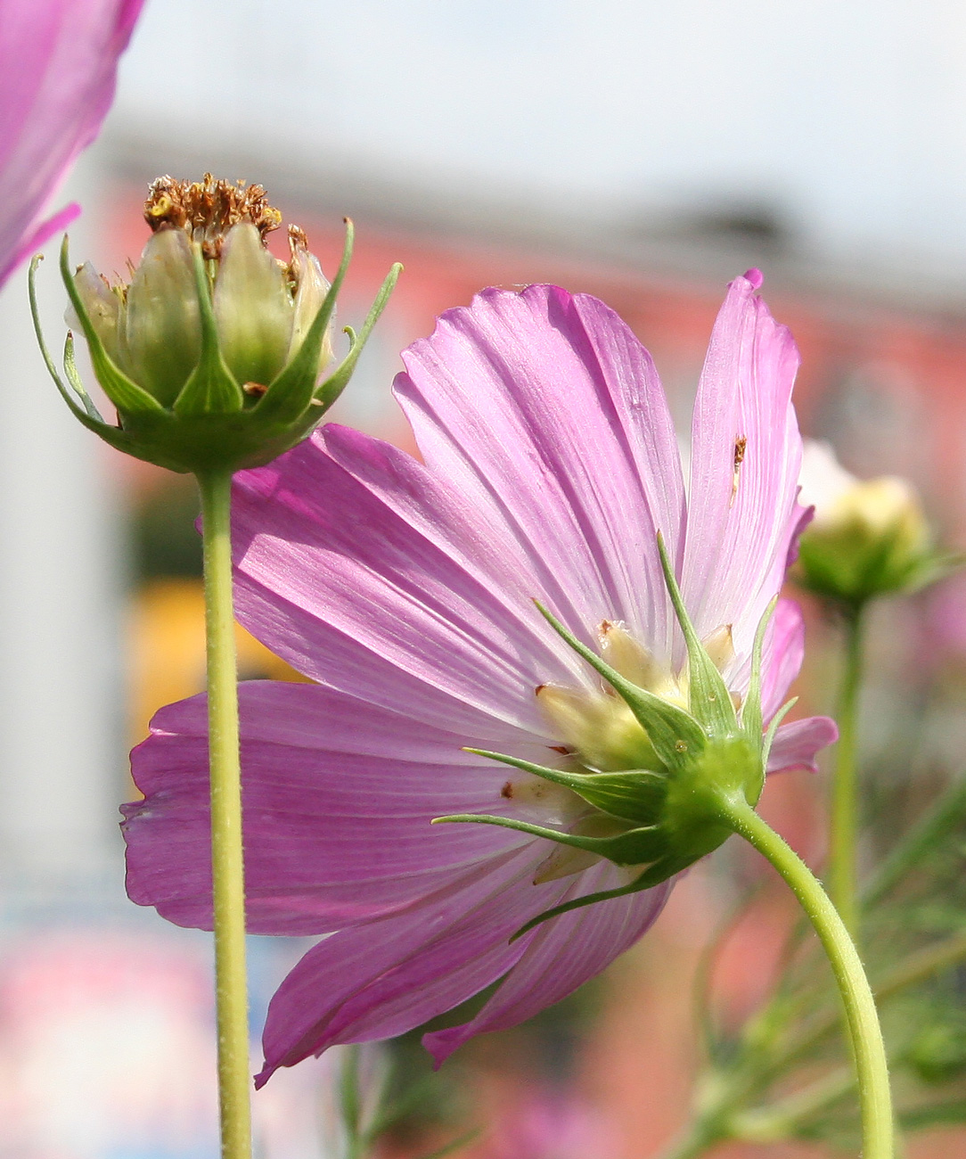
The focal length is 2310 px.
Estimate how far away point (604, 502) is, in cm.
16.9
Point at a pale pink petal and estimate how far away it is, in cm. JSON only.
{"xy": [312, 810], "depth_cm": 16.5}
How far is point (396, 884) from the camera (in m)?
0.17
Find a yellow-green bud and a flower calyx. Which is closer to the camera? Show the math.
Yellow-green bud: at (208, 334), depth ≈ 14.2 cm
Flower calyx: at (676, 773), depth ≈ 16.6 cm
Depths: 14.2 < 16.6
Closer to the camera: yellow-green bud
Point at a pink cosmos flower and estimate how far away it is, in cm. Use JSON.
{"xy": [478, 660], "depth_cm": 16.8}
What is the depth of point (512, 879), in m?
0.17
